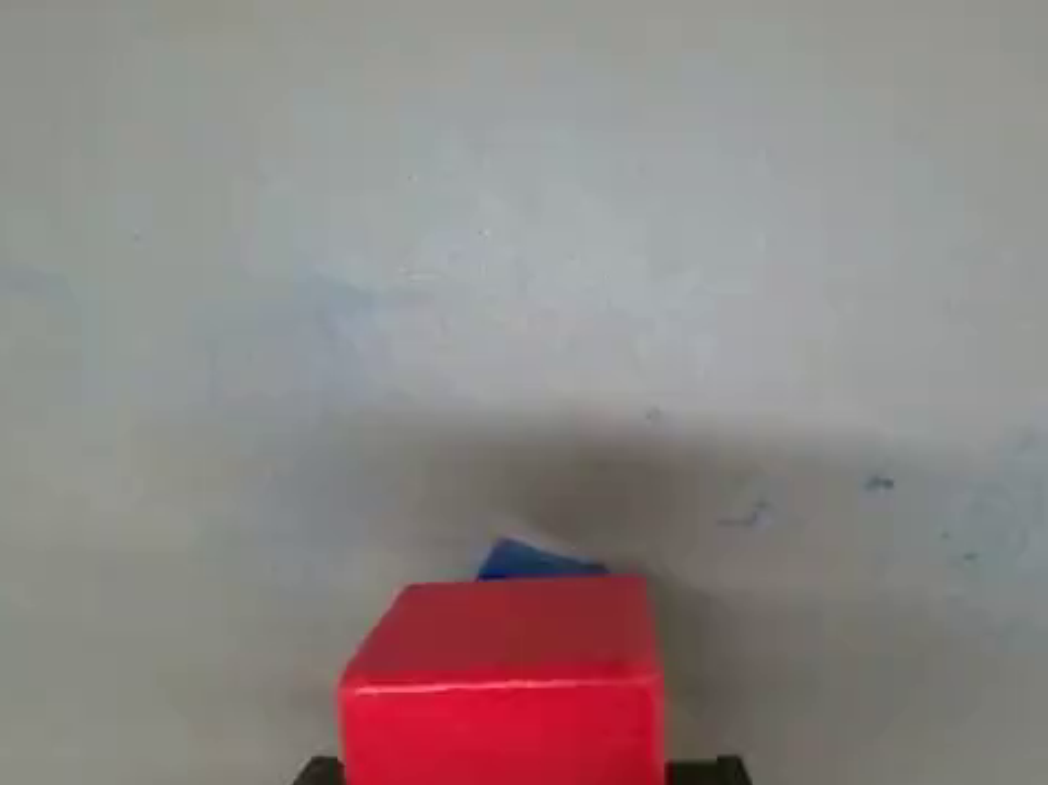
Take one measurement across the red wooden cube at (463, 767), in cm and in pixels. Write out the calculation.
Real span ≈ 4.4 cm
Edge pixels: (345, 775), (665, 756)
Span in pixels = √((665 − 345)² + (775 − 756)²) = 321 px
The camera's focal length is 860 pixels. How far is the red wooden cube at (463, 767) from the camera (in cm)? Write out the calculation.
Distance from the camera = focal length × real span / span in pixels = 860 × 4.4 / 321 = 11.8 cm
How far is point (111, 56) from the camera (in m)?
0.211
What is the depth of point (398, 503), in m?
0.229
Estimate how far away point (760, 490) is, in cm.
22.7
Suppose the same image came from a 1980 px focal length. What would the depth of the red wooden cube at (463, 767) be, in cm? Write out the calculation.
Distance from the camera = focal length × real span / span in pixels = 1980 × 4.4 / 321 = 27.1 cm
